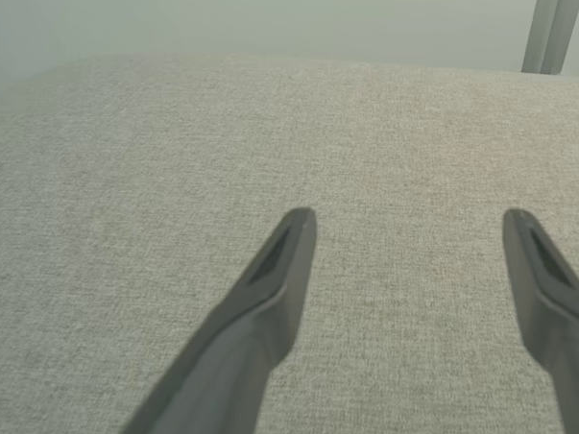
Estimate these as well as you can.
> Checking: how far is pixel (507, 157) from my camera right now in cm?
27.4
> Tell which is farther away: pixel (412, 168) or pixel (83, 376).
pixel (412, 168)
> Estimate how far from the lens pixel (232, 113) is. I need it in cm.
34.6
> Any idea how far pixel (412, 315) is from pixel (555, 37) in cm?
65.5
